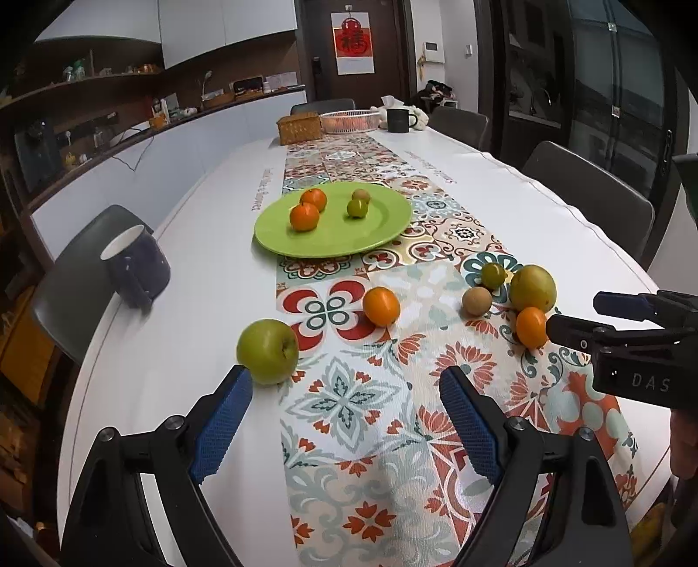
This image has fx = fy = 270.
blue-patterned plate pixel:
not in this picture
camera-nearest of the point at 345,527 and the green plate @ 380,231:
the point at 345,527
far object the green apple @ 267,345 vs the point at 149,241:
the point at 149,241
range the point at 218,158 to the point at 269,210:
72.6 inches
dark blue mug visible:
YES
